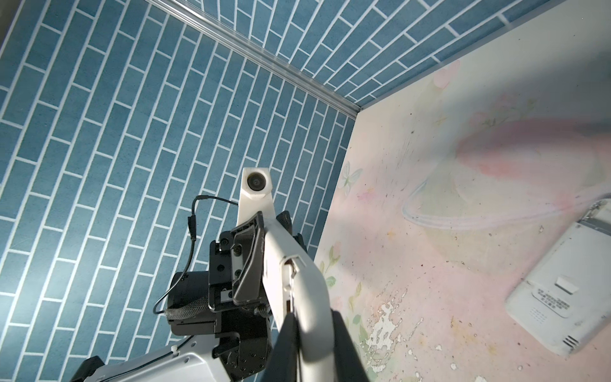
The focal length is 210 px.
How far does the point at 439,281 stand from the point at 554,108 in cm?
24.6

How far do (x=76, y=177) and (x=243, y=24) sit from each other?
0.542 meters

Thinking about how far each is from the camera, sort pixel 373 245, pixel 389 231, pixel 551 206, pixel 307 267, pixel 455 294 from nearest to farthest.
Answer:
pixel 307 267 < pixel 551 206 < pixel 455 294 < pixel 389 231 < pixel 373 245

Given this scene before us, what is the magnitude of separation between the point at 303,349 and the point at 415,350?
33.1 cm

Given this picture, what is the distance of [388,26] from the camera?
440mm

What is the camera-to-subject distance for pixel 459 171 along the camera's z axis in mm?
339

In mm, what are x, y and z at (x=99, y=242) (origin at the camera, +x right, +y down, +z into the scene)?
(-527, 99, 535)

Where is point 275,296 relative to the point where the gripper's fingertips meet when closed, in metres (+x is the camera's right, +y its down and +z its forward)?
(-0.021, 0.005, 0.038)

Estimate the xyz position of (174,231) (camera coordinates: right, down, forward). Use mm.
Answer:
(-376, 82, 595)

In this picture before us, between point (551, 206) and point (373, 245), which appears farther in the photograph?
point (373, 245)

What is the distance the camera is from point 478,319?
262mm

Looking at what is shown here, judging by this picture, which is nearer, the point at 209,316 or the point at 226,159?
the point at 209,316

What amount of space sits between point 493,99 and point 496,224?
0.598 feet

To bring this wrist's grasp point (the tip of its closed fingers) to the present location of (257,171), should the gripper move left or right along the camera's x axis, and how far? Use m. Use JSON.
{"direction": "left", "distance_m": 0.062}

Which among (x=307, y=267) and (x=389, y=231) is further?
(x=389, y=231)

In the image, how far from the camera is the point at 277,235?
147mm

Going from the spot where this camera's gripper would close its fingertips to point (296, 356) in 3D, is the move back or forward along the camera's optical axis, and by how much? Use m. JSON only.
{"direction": "back", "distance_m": 0.024}

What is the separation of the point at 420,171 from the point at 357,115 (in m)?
0.375

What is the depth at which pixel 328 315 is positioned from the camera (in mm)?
80

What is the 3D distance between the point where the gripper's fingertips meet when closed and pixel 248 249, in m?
0.124

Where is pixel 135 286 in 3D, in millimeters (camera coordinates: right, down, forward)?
(-464, 213, 569)

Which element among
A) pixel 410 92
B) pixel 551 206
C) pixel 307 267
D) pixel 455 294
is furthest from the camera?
pixel 410 92

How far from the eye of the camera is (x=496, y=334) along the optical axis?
0.794ft

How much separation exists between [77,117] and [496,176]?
0.845 m

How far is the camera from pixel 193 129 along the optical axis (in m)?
0.599

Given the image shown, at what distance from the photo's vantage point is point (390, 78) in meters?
0.581

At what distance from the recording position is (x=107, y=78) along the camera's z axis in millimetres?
524
